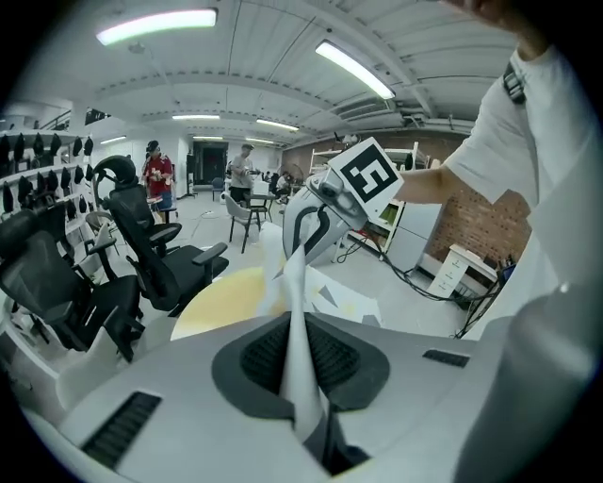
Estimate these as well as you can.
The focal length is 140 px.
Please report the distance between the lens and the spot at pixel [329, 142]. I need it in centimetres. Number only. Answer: 413.5
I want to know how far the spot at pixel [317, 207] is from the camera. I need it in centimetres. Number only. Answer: 19.8
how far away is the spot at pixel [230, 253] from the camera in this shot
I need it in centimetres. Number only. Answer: 187.4
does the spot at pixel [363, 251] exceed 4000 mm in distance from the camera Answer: no
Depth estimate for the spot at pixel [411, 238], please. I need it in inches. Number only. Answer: 74.1
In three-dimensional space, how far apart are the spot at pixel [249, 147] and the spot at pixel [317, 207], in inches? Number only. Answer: 122.2
